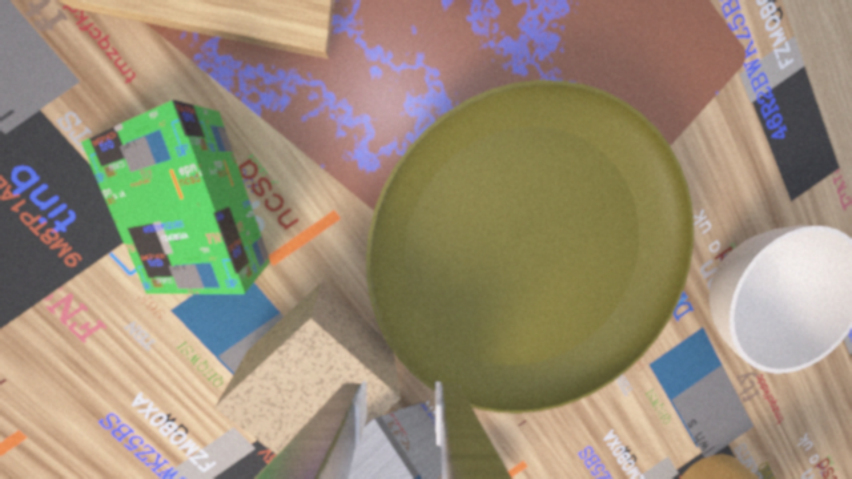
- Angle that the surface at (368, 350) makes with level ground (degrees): 90°
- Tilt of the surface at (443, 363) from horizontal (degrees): 29°
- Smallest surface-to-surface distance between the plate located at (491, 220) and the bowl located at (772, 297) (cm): 2.5 cm
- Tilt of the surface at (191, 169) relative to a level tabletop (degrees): 36°
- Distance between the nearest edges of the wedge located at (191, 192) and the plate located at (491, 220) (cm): 6.1 cm
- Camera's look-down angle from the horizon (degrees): 75°
